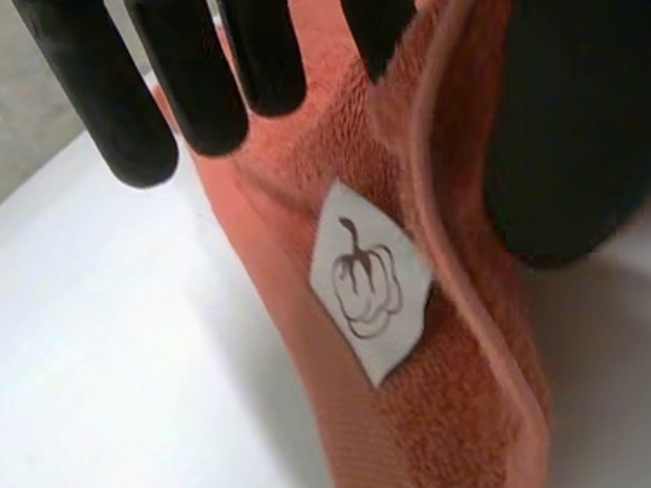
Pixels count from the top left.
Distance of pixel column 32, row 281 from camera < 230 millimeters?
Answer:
Nope.
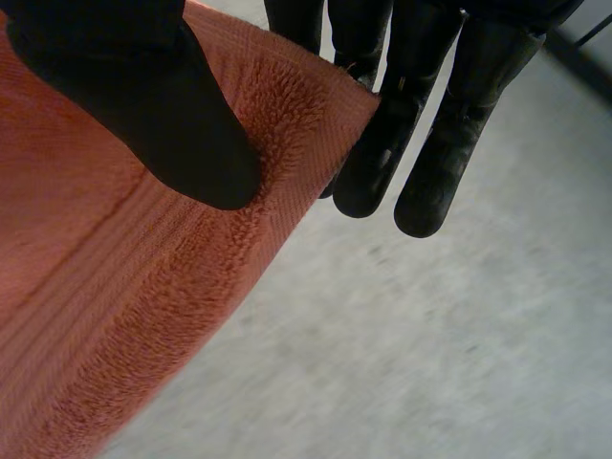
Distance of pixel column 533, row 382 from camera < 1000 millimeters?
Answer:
Yep.
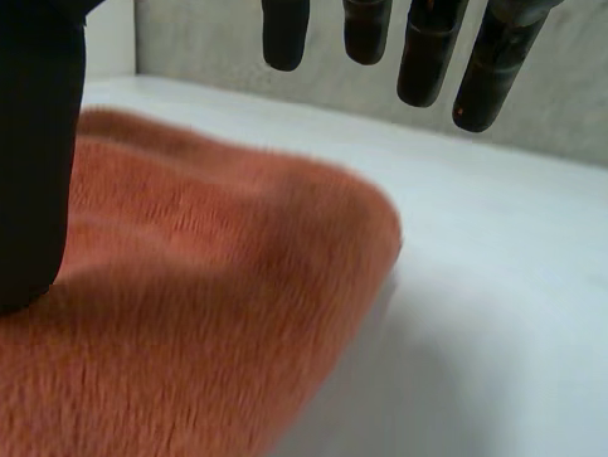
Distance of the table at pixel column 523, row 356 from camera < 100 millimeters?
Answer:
Nope.
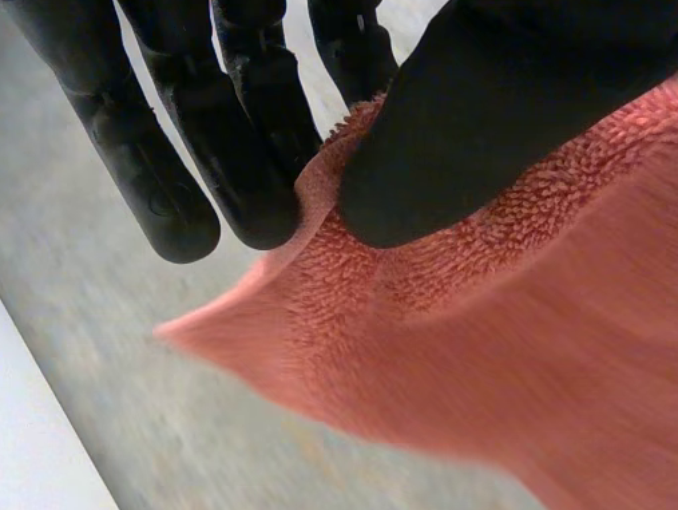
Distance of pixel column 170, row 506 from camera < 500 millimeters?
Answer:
Nope.
